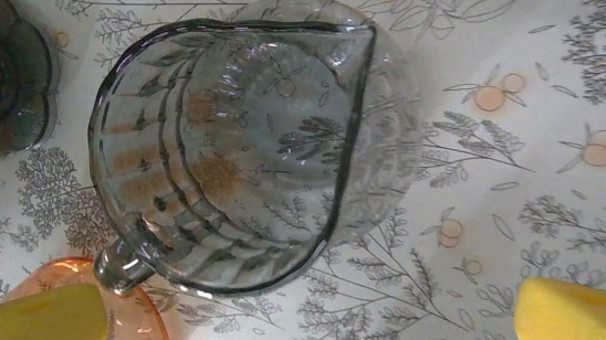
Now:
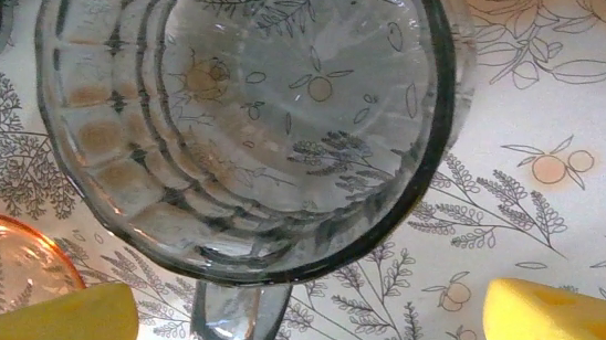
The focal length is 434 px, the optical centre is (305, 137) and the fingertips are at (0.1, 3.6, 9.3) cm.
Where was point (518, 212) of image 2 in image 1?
[476, 142]
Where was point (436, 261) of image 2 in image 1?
[422, 205]
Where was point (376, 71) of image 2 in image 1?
[322, 61]
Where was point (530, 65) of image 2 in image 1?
[443, 18]
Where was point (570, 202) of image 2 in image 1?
[517, 121]
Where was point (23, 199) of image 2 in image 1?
[92, 242]
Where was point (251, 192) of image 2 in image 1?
[258, 188]
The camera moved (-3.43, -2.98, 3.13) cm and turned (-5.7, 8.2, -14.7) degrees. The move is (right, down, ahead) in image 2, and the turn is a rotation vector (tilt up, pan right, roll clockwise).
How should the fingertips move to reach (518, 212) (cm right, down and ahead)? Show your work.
Same point in image 1: (476, 142)
Lens distortion: small
Corrected for the turn = (476, 142) rotated by (5.7, -8.2, 14.7) degrees = (407, 134)
Parallax in x = 407 - 518 = -111 px
Pixels from centre = 407 - 305 = 102 px
Depth = (focal length · move right - pixels from centre · move ahead) / parallax = (434 · (-3.43) - 102 · 3.13) / (-111) = (-1488.62 - 319.26) / (-111) = -1807.88 / (-111) = 16.3 cm
Right of the camera = (x - centre x) · depth / focal length = (518 - 305) · 16.3 / 434 = 8.0 cm
Down from the camera = (y - centre y) · depth / focal length = (212 - 137) · 16.3 / 434 = 2.8 cm
From the fingertips = (right, down, depth) - fingertips = (8.0, 2.8, 16.3) - (0.1, 3.6, 9.3) = (7.9, -0.8, 7.0) cm
Between the fingers? no
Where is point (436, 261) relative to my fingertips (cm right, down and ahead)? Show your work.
Same point in image 1: (422, 205)
Lens distortion: small
Corrected for the turn = (422, 205) rotated by (5.7, -8.2, 14.7) degrees = (342, 179)
Parallax in x = 342 - 436 = -94 px
Pixels from centre = 342 - 305 = 37 px
Depth = (focal length · move right - pixels from centre · move ahead) / parallax = (434 · (-3.43) - 37 · 3.13) / (-94) = (-1488.62 - 115.81) / (-94) = -1604.43 / (-94) = 17.1 cm
Right of the camera = (x - centre x) · depth / focal length = (436 - 305) · 17.1 / 434 = 5.2 cm
Down from the camera = (y - centre y) · depth / focal length = (261 - 137) · 17.1 / 434 = 4.9 cm
From the fingertips = (right, down, depth) - fingertips = (5.2, 4.9, 17.1) - (0.1, 3.6, 9.3) = (5.1, 1.3, 7.8) cm
Between the fingers? no
